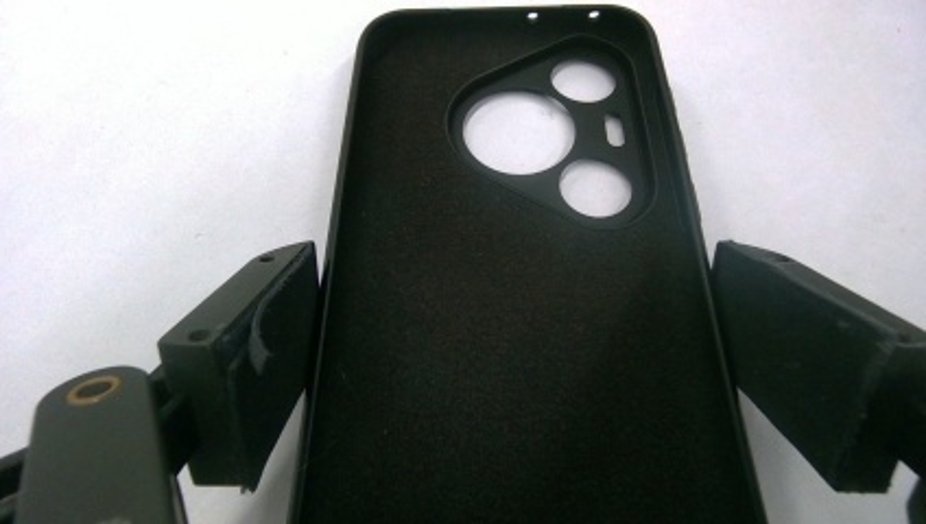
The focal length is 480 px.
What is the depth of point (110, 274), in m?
0.109
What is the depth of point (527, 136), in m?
0.124
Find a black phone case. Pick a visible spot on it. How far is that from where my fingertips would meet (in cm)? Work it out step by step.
Where the fingertips would meet: pixel (505, 270), depth ≈ 11.2 cm
Black phone case: pixel (525, 400), depth ≈ 8.4 cm
Ahead = object depth − fingertip depth = 8.4 − 11.2 = -2.8 cm
Right of the fingertips ≈ 0.1 cm
Down from the fingertips ≈ 2.3 cm
Distance = √(ahead² + right² + down²) = √((-2.8)² + 0.1² + 2.3²) = 3.6 cm
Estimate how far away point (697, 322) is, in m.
0.088
